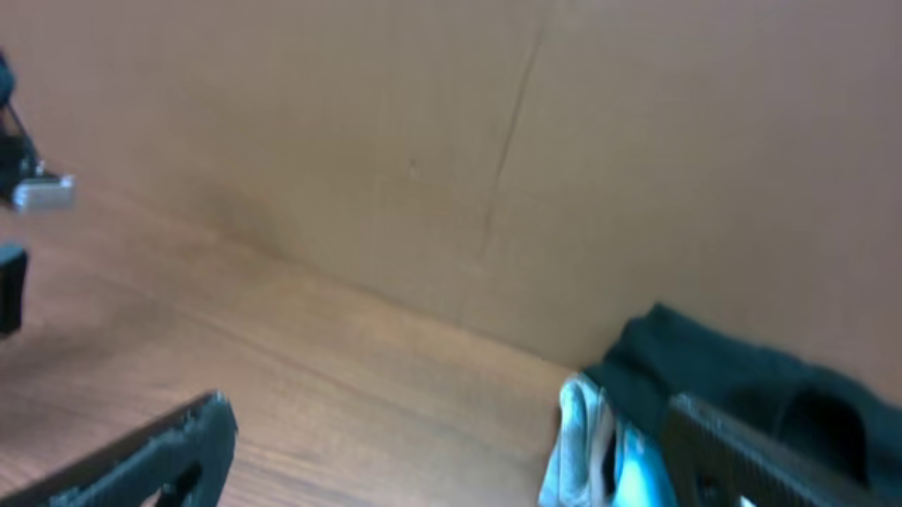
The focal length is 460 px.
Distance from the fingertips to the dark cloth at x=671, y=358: 0.340 meters.
